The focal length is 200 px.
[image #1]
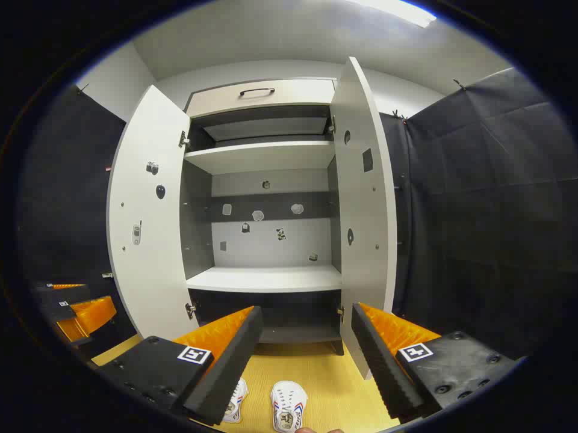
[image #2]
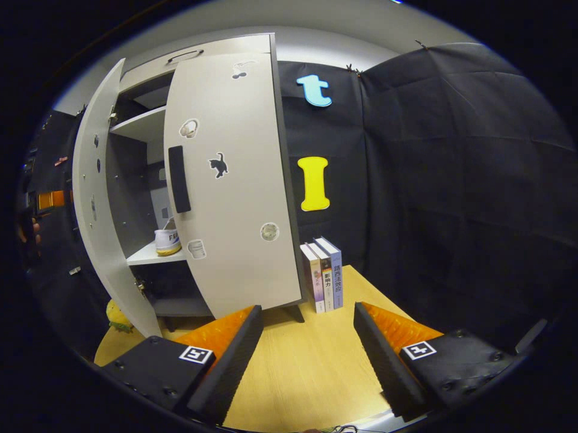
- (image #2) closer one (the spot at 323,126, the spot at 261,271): The spot at 261,271.
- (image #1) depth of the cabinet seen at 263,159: 65 cm.
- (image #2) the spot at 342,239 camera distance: 108 cm.
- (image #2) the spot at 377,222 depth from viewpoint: 106 cm.
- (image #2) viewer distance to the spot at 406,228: 87 cm.
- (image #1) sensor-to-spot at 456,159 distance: 65 cm.
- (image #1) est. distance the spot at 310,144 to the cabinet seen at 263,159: 20 cm.
